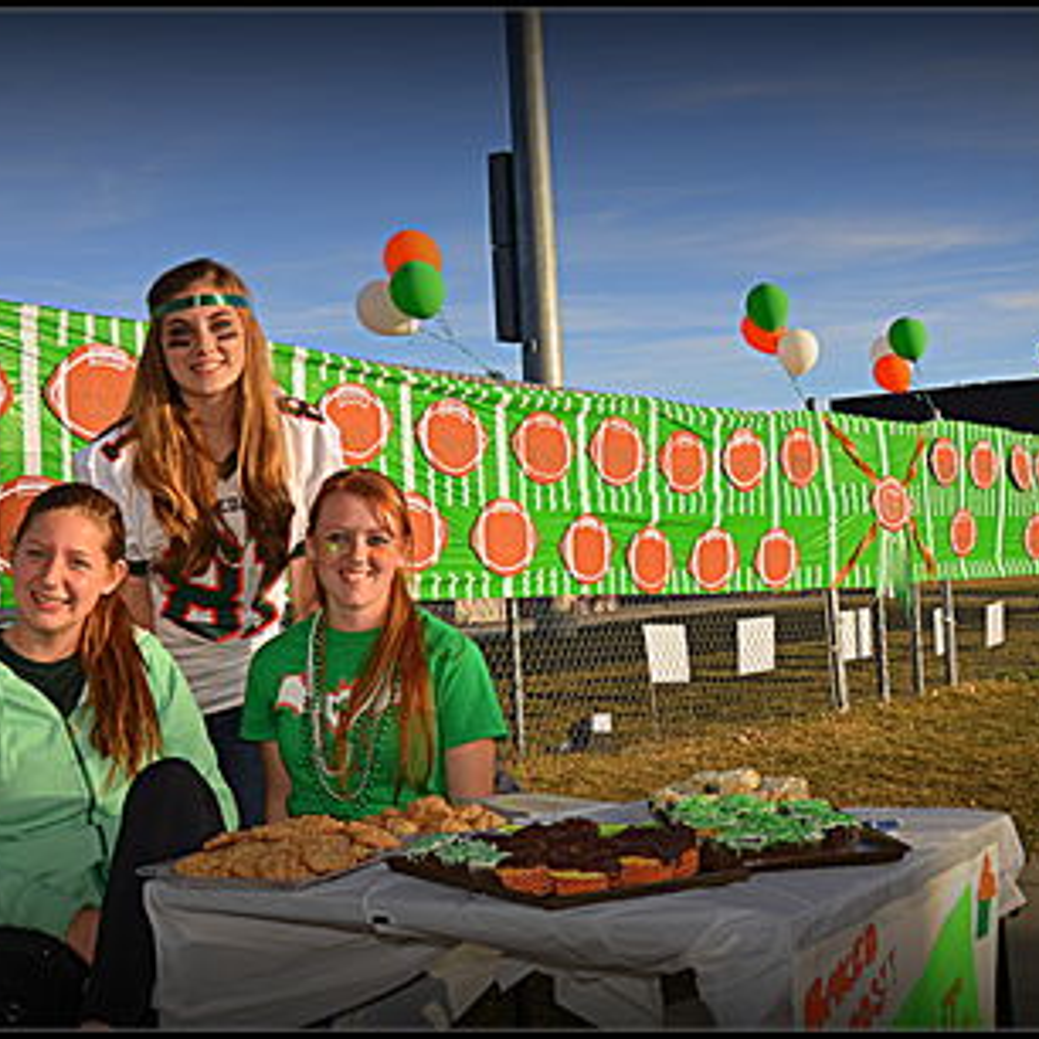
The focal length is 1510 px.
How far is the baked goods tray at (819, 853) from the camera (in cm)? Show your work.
Edge pixels: (746, 860), (909, 846)
Real size ≈ 29.9 cm
Size in pixels = √((909 - 746)² + (860 - 846)²) = 164 px
Depth = focal length × real size / size in pixels = 1510 × 29.9 / 164 = 275.3 cm
